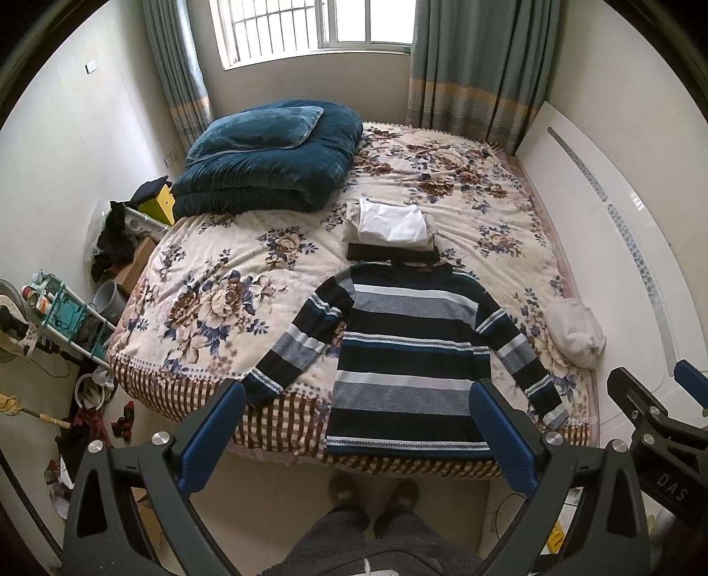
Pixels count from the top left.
Prompt: Compare the depth of the striped sweater seen at x=407, y=354 and the bed seen at x=212, y=283; which is closer to the camera?
Response: the striped sweater

Prompt: What depth does the camera see the spot at x=236, y=142 at?
Response: 114.8 cm

Prompt: Which of the spot at x=356, y=191 and the spot at x=525, y=330 is at the front, depth-wise?
Response: the spot at x=525, y=330

Prompt: Looking at this photo, what's the depth of the spot at x=494, y=240?
Response: 111.4 cm

Prompt: Estimate the true distance between the bed seen at x=212, y=283 and the striped sweater seen at x=407, y=354.
Response: 79.7 cm

Prompt: Which sits closer to the camera, the spot at x=568, y=273 or the spot at x=134, y=213, in this frame?
Response: the spot at x=568, y=273

Prompt: So how far away from us is the spot at x=422, y=260 in this picture?
Response: 103.8 cm

Prompt: What distance is there between the spot at x=356, y=191 and the spot at x=134, y=213?
Response: 159.5 cm

